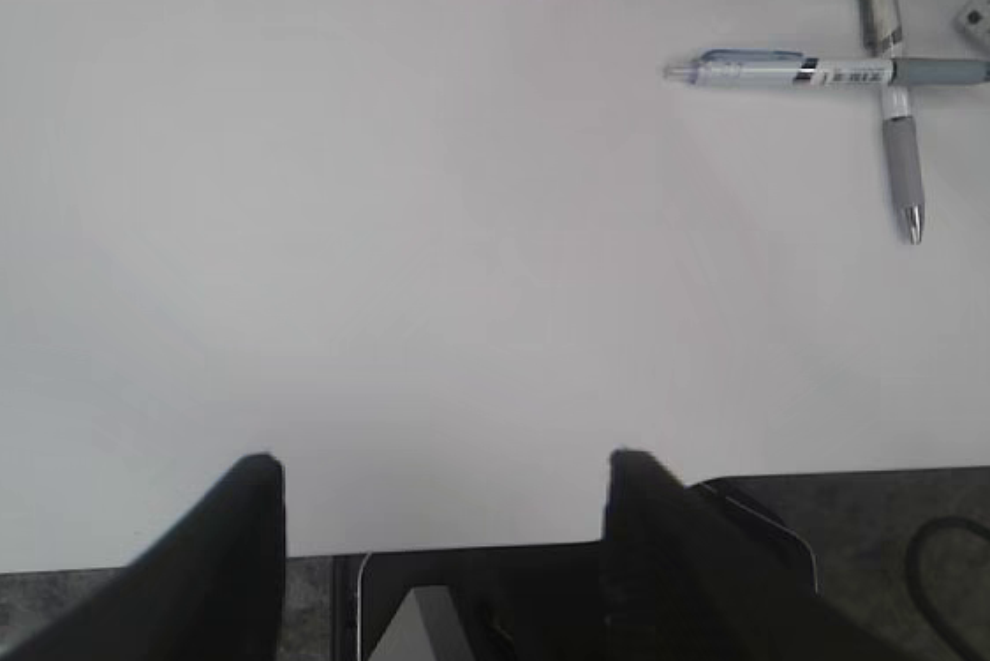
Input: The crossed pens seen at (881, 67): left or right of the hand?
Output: Right
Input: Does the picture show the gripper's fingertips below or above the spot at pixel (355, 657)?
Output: Above
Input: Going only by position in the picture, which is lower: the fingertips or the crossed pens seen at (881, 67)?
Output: The fingertips
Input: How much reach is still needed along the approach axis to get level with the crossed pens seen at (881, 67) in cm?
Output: 27.9 centimeters
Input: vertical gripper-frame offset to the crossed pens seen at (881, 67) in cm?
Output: Up 2.6 centimeters
